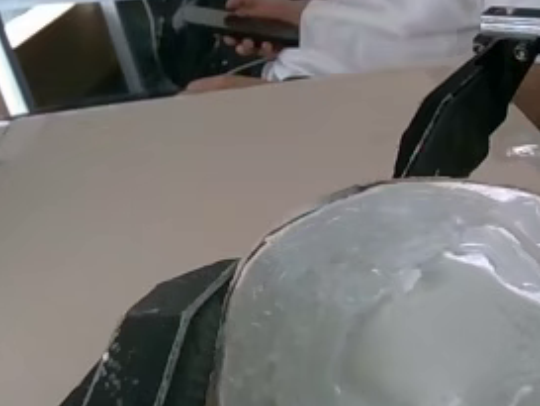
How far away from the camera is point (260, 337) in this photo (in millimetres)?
82

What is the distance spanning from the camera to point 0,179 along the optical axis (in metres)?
0.590

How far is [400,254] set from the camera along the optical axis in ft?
0.299

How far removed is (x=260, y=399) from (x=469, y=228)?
0.034 metres

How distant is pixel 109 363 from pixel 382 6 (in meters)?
0.879

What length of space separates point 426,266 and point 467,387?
0.056 feet

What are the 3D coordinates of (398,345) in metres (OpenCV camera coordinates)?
(0.014, 0.015, 0.082)

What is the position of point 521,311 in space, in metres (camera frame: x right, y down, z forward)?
(0.027, 0.012, 0.082)

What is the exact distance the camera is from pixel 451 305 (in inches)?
3.32

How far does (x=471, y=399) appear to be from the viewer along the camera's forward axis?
0.248ft

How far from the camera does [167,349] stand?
0.247 feet

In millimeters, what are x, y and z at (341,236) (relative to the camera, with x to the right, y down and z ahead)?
(9, 4, 94)

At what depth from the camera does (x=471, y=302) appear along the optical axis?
0.084 meters

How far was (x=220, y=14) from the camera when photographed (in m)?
1.013

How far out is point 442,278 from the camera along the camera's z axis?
3.45 inches
